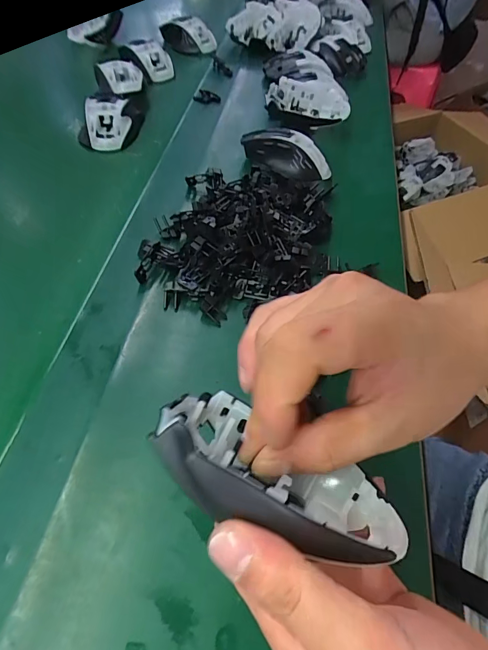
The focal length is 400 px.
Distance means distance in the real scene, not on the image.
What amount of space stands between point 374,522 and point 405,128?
50.03 inches

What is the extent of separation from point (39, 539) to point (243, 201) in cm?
34.4

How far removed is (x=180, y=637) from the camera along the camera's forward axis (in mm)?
234

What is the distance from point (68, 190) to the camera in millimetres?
1225

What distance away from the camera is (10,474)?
0.272m

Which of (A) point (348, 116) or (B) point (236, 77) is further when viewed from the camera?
(B) point (236, 77)

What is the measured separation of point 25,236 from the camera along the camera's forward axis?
4.429 ft

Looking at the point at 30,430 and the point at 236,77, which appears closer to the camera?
the point at 30,430

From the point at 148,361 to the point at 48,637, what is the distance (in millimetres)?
185

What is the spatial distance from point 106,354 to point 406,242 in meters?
0.786

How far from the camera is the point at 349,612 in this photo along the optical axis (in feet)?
0.442

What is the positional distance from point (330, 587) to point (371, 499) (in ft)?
0.201

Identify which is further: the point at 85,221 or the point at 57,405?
the point at 85,221

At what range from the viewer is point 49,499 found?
26.8 cm

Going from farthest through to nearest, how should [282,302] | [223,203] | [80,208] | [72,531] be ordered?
[80,208] > [223,203] > [72,531] > [282,302]

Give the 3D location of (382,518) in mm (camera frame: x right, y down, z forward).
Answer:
(64, 89, 186)

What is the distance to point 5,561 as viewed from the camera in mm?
245

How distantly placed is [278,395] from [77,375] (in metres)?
0.220

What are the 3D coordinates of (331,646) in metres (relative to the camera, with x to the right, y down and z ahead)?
(0.028, 0.105, 0.131)

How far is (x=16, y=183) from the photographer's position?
3.926ft

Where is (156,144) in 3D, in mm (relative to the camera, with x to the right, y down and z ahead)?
(-115, -239, 531)

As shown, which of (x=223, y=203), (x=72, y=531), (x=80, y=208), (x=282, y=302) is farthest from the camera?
(x=80, y=208)

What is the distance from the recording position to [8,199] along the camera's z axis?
4.076 ft
